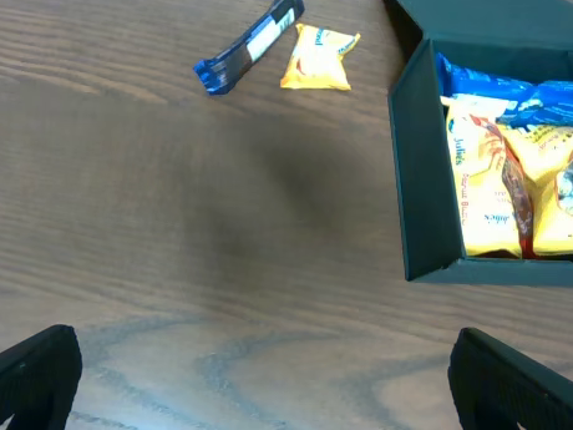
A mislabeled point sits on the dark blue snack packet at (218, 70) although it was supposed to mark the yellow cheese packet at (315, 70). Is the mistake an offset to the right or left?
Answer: left
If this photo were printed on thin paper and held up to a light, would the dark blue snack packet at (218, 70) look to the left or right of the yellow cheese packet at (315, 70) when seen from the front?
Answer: left
